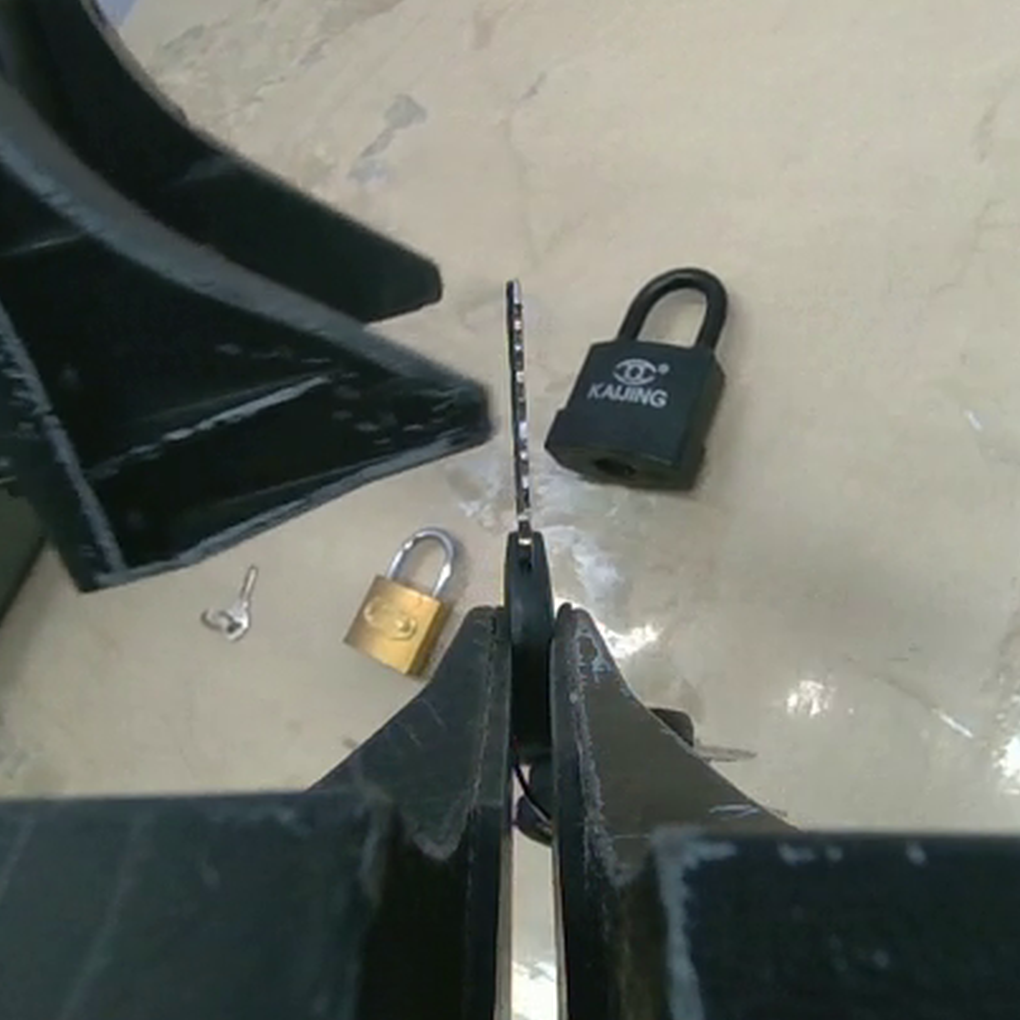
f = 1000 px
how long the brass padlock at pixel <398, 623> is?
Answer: 5.8 centimetres
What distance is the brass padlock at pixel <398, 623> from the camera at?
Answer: 38.9 centimetres
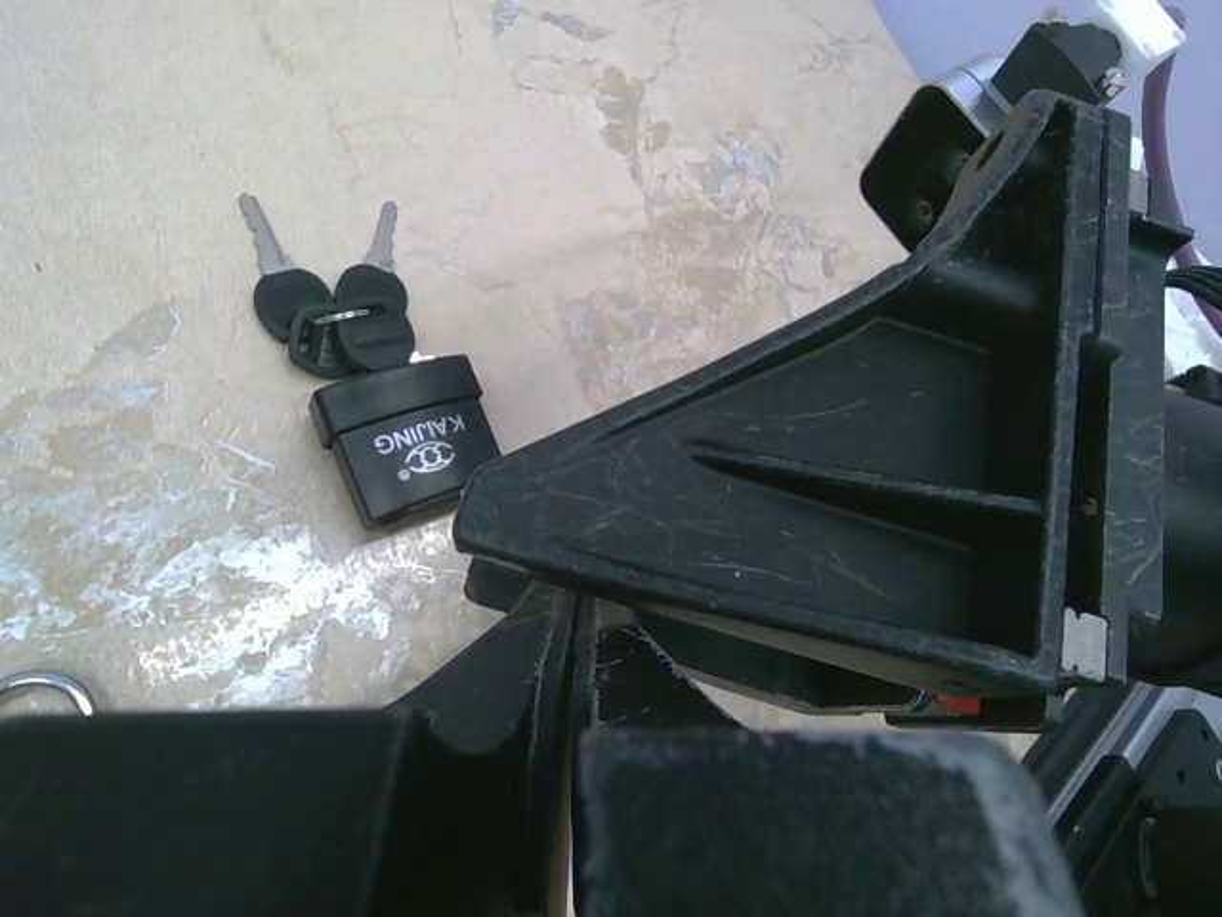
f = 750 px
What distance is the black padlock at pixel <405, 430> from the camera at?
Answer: 25.0 centimetres
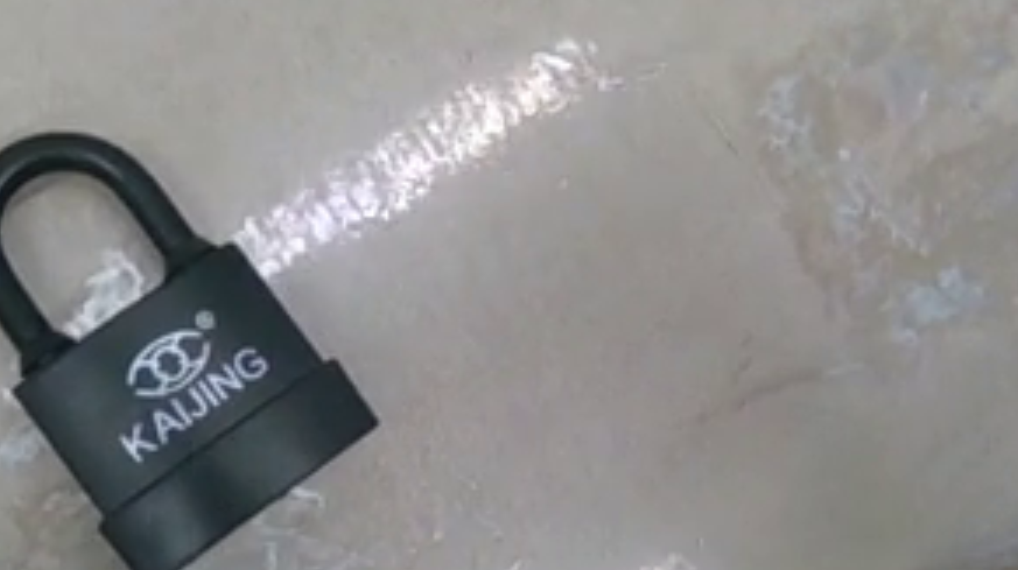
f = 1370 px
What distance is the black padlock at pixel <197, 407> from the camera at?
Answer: 26.2 centimetres
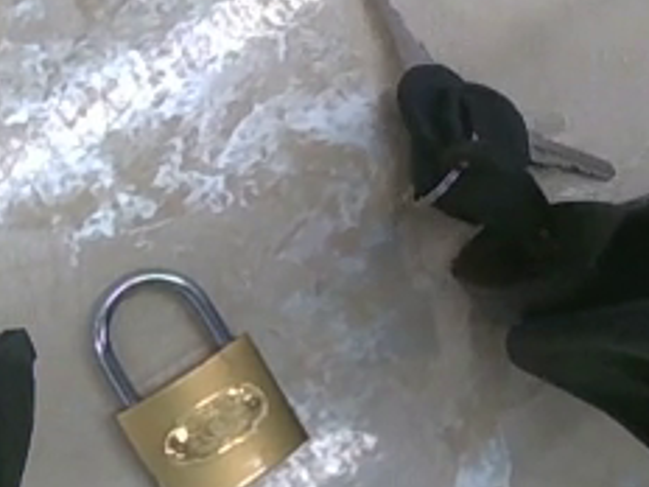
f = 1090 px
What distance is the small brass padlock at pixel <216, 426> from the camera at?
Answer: 25.8 centimetres
